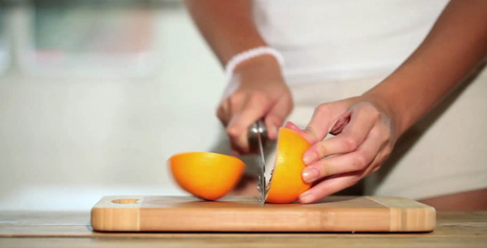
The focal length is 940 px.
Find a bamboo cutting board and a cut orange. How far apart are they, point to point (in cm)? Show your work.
Bamboo cutting board: pixel (259, 216), depth ≈ 90.6 cm
Cut orange: pixel (206, 173), depth ≈ 96.8 cm
Difference in the image plane ≈ 6.6 cm
Depth difference = 96.8 - 90.6 = 6.2 cm
Distance = sqrt(difference in the image plane^2 + depth difference^2) = sqrt(6.6^2 + 6.2^2) = 9.1 cm
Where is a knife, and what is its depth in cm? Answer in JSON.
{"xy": [261, 161], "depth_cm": 100.7}
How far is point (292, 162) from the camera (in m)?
0.949
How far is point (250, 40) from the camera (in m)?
1.176
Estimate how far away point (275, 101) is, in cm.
111.0
